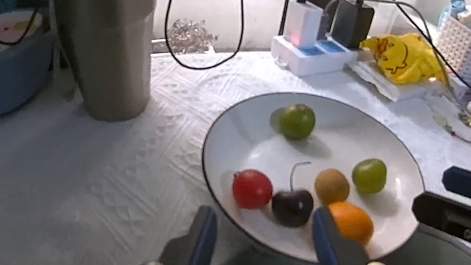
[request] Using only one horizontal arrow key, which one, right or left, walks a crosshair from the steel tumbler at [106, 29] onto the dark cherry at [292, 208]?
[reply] right
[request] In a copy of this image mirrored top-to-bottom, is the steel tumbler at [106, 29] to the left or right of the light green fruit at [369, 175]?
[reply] left
